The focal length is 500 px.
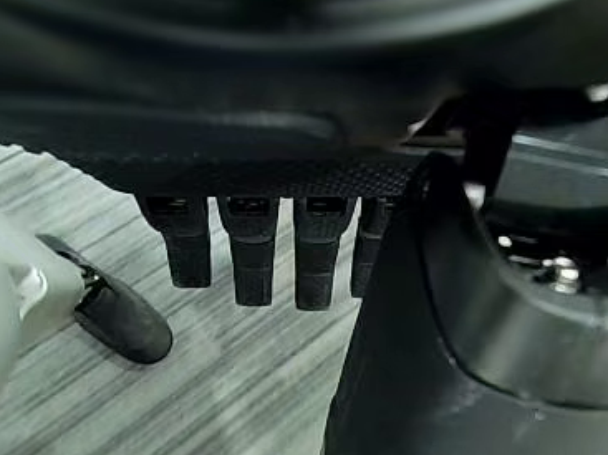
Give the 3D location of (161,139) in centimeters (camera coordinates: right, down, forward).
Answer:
(-1.8, -1.1, 6.5)

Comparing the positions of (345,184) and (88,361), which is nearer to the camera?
(345,184)

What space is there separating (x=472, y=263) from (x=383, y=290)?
12mm

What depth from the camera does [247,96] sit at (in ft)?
0.184

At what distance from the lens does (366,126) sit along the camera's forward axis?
0.062m

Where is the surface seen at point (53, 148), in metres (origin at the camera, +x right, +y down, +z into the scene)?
(-0.033, -0.010, 0.068)

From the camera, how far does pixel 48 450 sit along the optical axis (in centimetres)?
55.2

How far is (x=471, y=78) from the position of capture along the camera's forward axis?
0.179ft

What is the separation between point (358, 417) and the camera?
67 millimetres

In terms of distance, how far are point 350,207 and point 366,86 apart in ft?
0.253

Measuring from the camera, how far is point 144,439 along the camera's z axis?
589 mm

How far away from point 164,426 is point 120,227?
25.1cm

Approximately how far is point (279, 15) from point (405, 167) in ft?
0.152

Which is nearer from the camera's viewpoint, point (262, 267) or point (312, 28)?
point (312, 28)

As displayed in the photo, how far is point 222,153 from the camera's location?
0.223 feet

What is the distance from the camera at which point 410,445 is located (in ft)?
0.199

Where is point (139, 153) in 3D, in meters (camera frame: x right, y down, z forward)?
(-0.022, -0.010, 0.068)

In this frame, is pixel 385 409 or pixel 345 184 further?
pixel 345 184

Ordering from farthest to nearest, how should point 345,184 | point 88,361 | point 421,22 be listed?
point 88,361
point 345,184
point 421,22

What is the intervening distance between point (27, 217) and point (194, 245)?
49.8 cm

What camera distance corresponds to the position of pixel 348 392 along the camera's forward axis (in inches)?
2.76

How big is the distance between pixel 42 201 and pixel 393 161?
0.583m

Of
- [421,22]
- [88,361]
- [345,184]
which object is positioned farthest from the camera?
[88,361]
